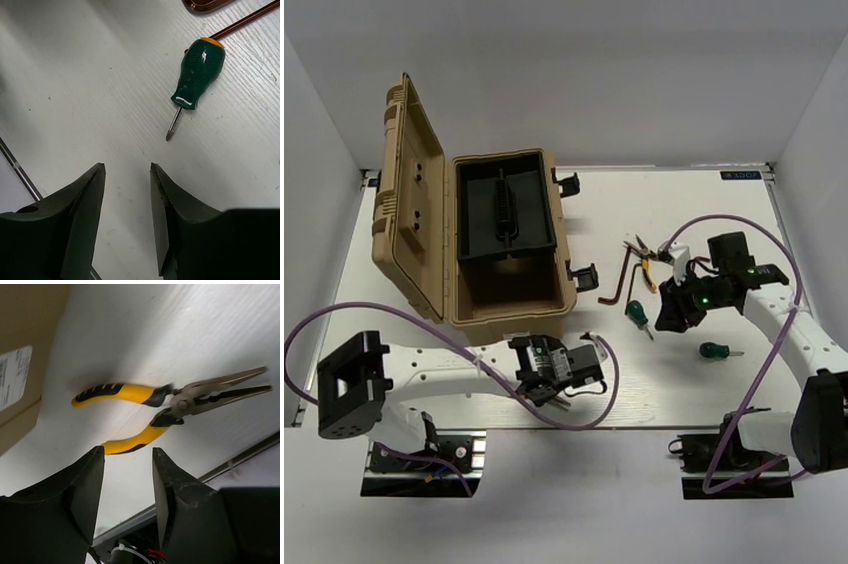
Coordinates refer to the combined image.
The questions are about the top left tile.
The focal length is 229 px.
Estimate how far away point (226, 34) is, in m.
0.203
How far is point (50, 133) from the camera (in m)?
0.285
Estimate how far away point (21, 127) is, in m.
0.299
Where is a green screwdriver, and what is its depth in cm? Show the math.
Pixel: (198, 72)
Opposite edges: (171, 137), (212, 39)
Apparent size = √((212 − 171)² + (137 − 39)²) = 106 px
Physical size ≈ 9.5 cm
Depth = focal length × physical size / apparent size = 229 × 9.5 / 106 = 20.5 cm
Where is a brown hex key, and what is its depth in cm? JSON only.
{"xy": [247, 18], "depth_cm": 19.3}
